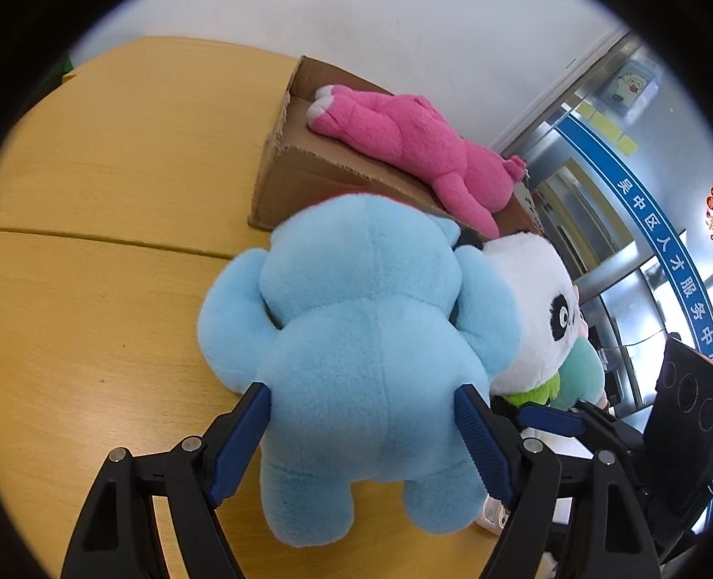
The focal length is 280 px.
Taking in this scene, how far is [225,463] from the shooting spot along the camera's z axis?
0.209 feet

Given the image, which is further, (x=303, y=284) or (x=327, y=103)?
(x=327, y=103)

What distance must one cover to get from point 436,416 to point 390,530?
0.12 m

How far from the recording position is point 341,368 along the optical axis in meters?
0.10

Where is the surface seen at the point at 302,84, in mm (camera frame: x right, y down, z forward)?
(-91, -345, 377)

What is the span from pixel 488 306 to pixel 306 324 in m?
0.09

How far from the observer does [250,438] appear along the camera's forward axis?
8.3cm

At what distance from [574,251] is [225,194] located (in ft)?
3.19

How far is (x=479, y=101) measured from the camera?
0.79 meters

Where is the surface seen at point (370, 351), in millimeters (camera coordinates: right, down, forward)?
(5, 24, 107)

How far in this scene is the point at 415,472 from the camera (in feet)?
0.34

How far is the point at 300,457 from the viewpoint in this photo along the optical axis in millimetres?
97

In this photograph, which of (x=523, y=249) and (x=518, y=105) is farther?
(x=518, y=105)

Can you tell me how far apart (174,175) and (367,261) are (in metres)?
0.21

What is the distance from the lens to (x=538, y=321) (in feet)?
0.52

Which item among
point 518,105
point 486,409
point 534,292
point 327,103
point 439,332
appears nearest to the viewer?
point 486,409

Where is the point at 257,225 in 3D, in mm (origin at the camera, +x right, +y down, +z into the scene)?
(-81, -53, 217)

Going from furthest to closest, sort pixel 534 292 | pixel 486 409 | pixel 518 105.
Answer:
1. pixel 518 105
2. pixel 534 292
3. pixel 486 409

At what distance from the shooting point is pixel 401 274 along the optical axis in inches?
4.95

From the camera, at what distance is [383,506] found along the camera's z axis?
15.1 cm

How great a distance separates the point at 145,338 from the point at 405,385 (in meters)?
0.15

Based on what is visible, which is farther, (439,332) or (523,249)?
(523,249)

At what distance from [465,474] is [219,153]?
0.32 meters
